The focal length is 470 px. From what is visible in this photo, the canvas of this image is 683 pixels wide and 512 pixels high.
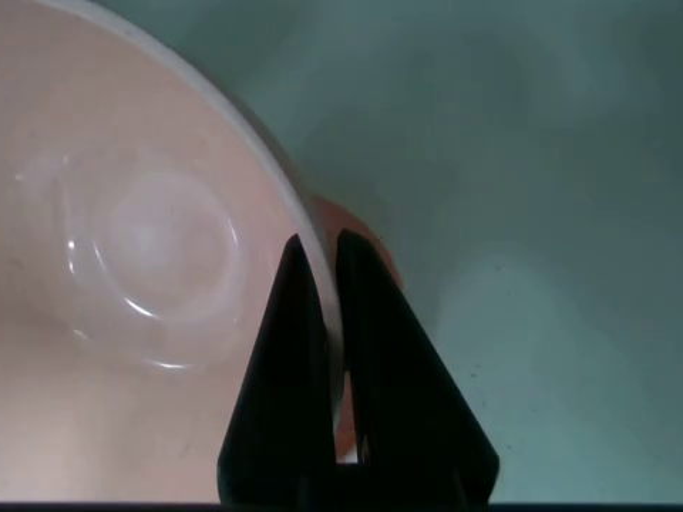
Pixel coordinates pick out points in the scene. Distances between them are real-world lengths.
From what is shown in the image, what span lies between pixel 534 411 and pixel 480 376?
0.022 meters

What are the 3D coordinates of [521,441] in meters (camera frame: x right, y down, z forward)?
(0.063, 0.066, 0.171)

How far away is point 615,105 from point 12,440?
313 mm

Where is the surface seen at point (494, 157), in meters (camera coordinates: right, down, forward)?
(0.078, -0.052, 0.250)

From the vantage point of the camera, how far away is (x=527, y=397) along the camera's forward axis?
0.587 feet

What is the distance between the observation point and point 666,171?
0.768ft

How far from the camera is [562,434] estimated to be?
171mm

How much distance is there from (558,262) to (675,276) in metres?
0.043

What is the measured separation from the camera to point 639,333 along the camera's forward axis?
0.613ft

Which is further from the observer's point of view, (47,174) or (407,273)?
(407,273)

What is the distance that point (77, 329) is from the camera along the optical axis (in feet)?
0.540

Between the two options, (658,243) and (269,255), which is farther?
(658,243)

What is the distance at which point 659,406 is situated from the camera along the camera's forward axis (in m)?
0.172

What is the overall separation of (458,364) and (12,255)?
0.172 meters

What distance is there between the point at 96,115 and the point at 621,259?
210mm

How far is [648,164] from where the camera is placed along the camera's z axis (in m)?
0.237

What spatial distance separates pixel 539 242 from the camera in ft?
0.713

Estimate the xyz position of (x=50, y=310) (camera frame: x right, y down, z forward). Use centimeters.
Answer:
(-10.8, 2.0, 16.1)

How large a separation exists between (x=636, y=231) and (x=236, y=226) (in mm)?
177

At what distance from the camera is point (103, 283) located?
0.162 m

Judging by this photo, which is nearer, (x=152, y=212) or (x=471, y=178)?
(x=152, y=212)
